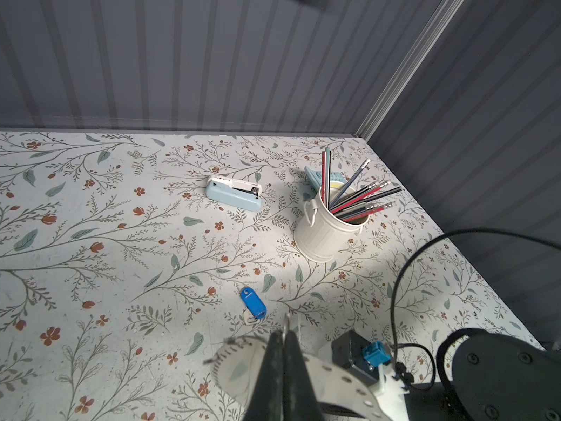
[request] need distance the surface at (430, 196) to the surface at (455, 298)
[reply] It's about 317 millimetres.
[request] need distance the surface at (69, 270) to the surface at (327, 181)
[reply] It's about 376 millimetres.
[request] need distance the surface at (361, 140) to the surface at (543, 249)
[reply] It's about 536 millimetres.
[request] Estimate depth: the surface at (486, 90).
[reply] Its depth is about 585 millimetres.
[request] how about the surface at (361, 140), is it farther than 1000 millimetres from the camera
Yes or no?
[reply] No.
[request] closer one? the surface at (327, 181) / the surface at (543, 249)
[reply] The surface at (327, 181) is closer to the camera.
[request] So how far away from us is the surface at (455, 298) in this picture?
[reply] 520 millimetres, roughly.
